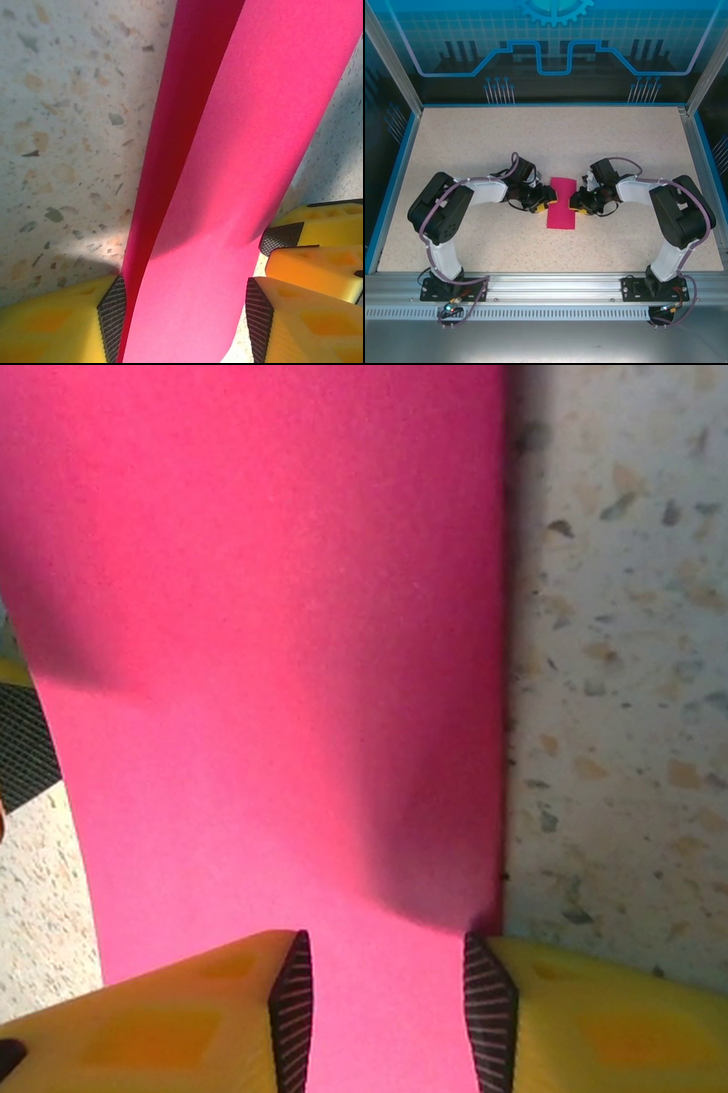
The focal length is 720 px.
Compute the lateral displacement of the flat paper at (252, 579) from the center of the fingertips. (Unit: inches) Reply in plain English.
For the flat paper at (252, 579): 0.7 in left.
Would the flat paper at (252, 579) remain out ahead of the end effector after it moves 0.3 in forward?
Yes
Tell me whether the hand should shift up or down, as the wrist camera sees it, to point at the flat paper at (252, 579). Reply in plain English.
Up, in the camera frame.
